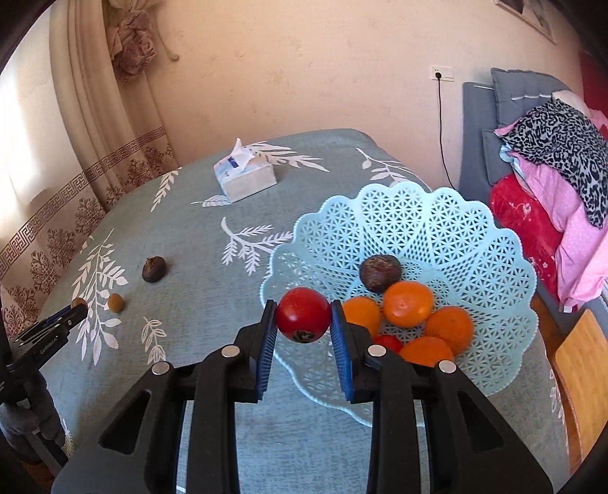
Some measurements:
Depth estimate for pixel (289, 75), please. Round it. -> Approx. 0.89 m.
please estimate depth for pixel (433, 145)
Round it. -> Approx. 1.14 m.
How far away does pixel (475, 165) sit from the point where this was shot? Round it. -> Approx. 1.07 m.
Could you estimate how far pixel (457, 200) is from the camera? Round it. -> Approx. 0.19 m.
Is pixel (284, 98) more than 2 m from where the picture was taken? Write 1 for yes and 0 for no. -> 0
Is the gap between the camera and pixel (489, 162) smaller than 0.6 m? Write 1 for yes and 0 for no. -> 0
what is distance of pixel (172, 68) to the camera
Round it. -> Approx. 0.76 m.
